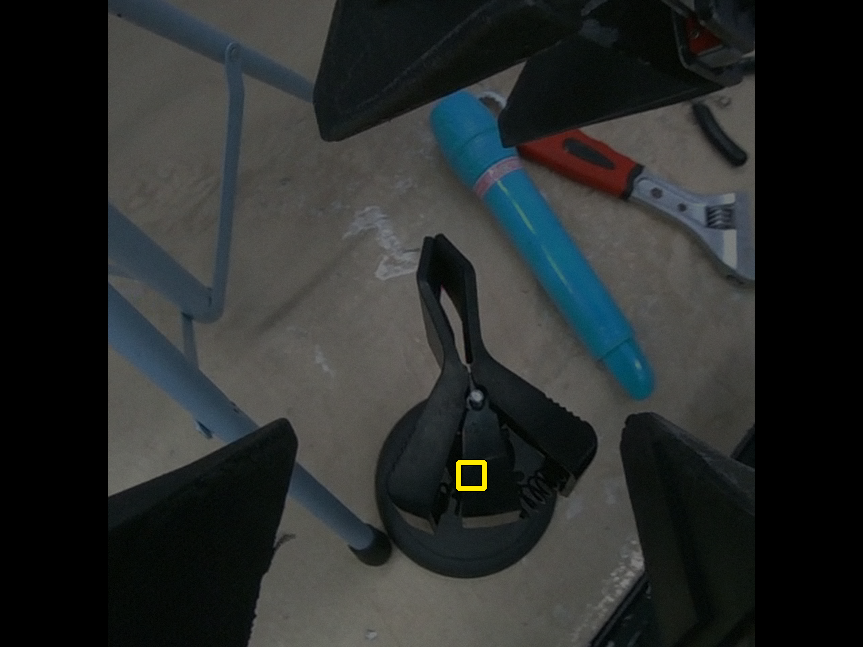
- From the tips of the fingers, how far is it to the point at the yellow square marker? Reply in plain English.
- That's about 13 mm.
